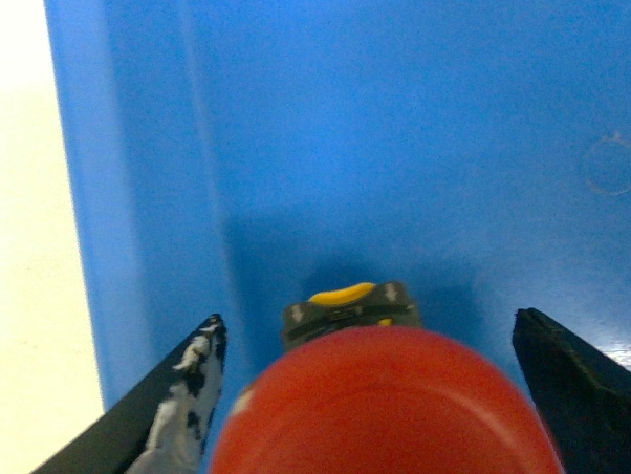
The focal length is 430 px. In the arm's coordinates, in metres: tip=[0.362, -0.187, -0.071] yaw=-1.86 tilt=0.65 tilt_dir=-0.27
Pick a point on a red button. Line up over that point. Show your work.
Red button: at (384, 405)
Going straight down, the gripper lands at: (371, 328)
Error right in the picture ≈ -0.001 m
Error up in the picture ≈ -0.006 m
Picture right, in the arm's axes = (cos(yaw), sin(yaw)) = (cos(-1.86), sin(-1.86)) = (-0.285, -0.958)
Picture up, in the arm's axes = (-sin(yaw), cos(yaw)) = (0.958, -0.285)
Move = error right × picture right + error up × picture up = -0.001 × (-0.285, -0.958) + (-0.006) × (0.958, -0.285) = (-0.005, 0.003) m
Target = tip + move = (0.362, -0.187) + (-0.005, 0.003) = (0.357, -0.184) m
Length of the move = √((-0.005)² + 0.003²) = 0.006 m
Lined up before the move (within 0.02 m)? 0.006 < 0.02, so yes
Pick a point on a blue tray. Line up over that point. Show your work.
Blue tray: at (410, 128)
Going straight down, the gripper lands at: (371, 328)
Error right in the picture ≈ 0.013 m
Error up in the picture ≈ 0.053 m
Picture right, in the arm's axes = (cos(yaw), sin(yaw)) = (cos(-1.86), sin(-1.86)) = (-0.285, -0.958)
Picture up, in the arm's axes = (-sin(yaw), cos(yaw)) = (0.958, -0.285)
Move = error right × picture right + error up × picture up = 0.013 × (-0.285, -0.958) + 0.053 × (0.958, -0.285) = (0.047, -0.028) m
Target = tip + move = (0.362, -0.187) + (0.047, -0.028) = (0.409, -0.215) m
Length of the move = √(0.047² + (-0.028)²) = 0.055 m
Lined up before the move (within 0.02 m)? 0.055 ≥ 0.02, so no
